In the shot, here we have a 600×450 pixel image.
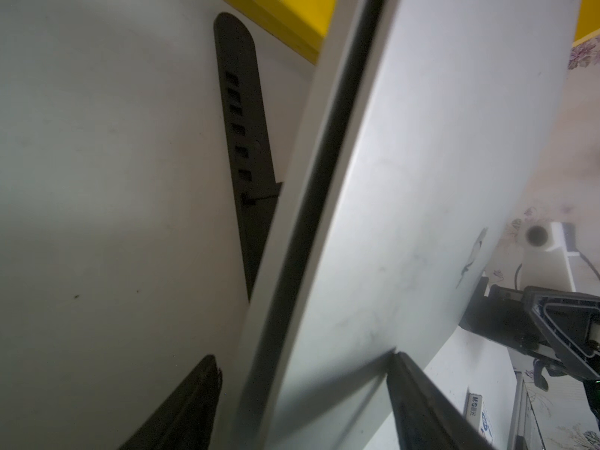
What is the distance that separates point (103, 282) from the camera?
0.097m

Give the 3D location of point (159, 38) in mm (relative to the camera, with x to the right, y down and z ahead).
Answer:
(-74, -93, 135)

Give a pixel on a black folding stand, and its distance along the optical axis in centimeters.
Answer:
[239, 116], 15.7 centimeters

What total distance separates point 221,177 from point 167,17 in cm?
8.8

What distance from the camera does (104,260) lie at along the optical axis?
0.098 m

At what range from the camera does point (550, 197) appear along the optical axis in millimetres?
588

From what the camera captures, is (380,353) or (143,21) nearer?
(380,353)

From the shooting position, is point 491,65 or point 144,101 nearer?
point 491,65

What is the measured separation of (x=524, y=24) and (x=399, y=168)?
64 millimetres

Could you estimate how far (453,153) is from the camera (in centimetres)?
6.6

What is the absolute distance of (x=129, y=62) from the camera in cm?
12.1

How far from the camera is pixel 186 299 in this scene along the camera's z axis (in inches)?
4.55

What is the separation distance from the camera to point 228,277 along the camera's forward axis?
0.433 ft

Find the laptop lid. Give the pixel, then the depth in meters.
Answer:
(419, 195), 0.061 meters

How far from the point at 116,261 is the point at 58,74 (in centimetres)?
7.3

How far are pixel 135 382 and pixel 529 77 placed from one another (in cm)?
17.9

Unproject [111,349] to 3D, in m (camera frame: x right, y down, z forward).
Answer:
(-0.068, 0.042, 0.094)

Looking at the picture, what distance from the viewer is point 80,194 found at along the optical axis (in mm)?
97

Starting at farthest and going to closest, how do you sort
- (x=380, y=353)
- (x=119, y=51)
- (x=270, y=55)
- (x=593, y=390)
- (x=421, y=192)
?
1. (x=593, y=390)
2. (x=270, y=55)
3. (x=119, y=51)
4. (x=380, y=353)
5. (x=421, y=192)
